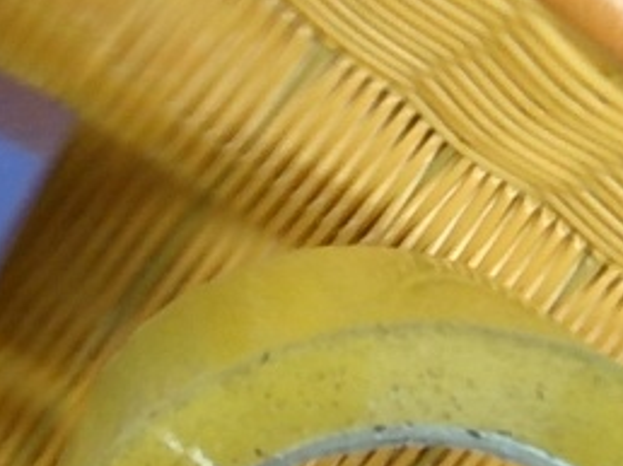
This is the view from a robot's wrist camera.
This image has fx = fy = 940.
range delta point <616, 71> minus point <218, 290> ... 1.4in.
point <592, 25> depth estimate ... 6.9in.
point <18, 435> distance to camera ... 9.9in.
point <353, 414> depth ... 4.8in.
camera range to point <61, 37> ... 8.9in.
